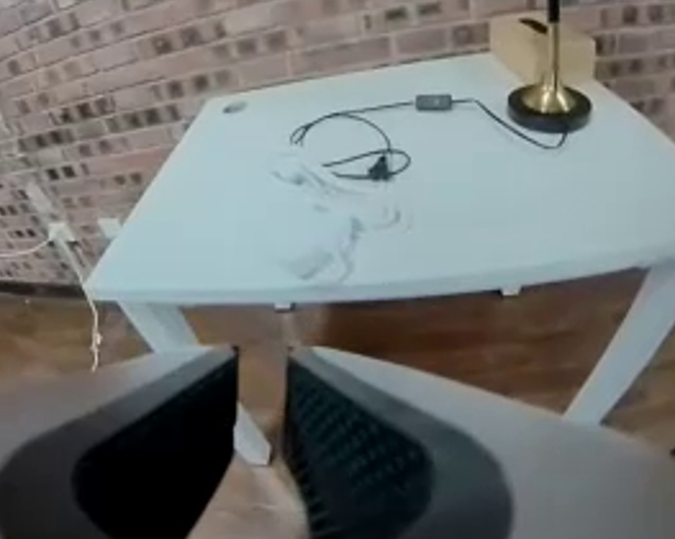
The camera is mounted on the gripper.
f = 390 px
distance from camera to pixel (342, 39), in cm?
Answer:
73.5 cm.
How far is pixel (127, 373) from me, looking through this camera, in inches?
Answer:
3.6 in.
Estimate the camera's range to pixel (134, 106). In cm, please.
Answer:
83.9 cm.
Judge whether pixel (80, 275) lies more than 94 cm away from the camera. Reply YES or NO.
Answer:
YES.
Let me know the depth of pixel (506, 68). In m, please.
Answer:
0.685 m.
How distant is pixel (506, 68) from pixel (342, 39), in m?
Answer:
0.349 m.
